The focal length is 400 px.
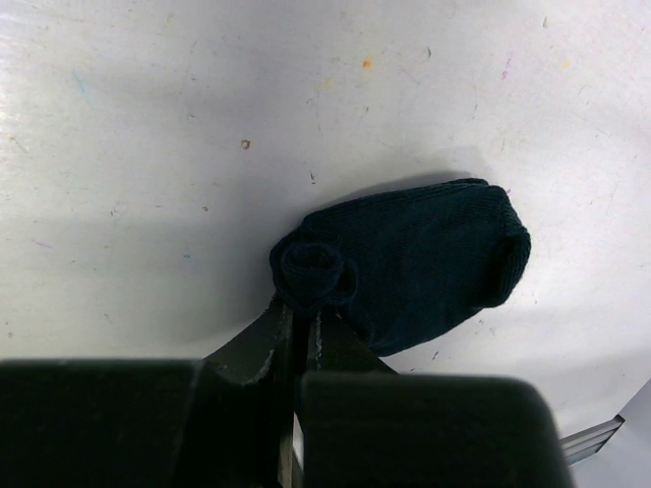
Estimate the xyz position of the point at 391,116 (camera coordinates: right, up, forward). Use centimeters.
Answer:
(2.2, 4.3, 13.1)

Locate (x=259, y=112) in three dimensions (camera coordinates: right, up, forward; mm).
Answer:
(-18, 38, 112)

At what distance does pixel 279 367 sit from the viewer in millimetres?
78

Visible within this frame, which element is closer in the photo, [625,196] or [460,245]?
[460,245]

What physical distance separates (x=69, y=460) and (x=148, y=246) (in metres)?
0.097

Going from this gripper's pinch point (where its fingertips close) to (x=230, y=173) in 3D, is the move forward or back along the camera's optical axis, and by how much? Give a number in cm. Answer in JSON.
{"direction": "back", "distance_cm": 3.1}

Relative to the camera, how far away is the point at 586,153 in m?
0.189

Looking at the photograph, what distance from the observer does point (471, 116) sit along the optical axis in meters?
0.146

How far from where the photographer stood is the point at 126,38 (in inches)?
3.54

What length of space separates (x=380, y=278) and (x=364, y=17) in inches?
3.46

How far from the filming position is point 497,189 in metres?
0.153

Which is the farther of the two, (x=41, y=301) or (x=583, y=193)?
(x=583, y=193)

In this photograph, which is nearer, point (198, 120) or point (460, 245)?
point (198, 120)

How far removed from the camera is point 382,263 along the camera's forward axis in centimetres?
15.1

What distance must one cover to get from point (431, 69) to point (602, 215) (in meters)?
0.165

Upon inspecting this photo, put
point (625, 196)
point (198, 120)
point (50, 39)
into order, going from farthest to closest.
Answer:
point (625, 196), point (198, 120), point (50, 39)

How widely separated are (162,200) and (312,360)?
0.066 meters

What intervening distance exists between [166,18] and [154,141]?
30mm

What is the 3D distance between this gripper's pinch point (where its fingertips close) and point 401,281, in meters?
0.037

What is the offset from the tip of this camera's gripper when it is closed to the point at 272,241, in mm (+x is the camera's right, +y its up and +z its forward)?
(-12, 19, -12)

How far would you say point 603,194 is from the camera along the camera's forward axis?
216 millimetres

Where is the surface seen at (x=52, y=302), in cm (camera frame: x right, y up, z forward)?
(-7.9, -1.6, 11.5)

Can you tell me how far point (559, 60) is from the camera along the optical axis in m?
0.150

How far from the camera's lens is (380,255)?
14.9 centimetres

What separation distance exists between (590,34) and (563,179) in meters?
0.066

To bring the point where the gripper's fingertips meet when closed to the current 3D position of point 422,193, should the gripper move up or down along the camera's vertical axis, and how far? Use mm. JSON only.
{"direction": "up", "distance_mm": 37}

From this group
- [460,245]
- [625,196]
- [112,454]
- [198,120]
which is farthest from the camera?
[625,196]
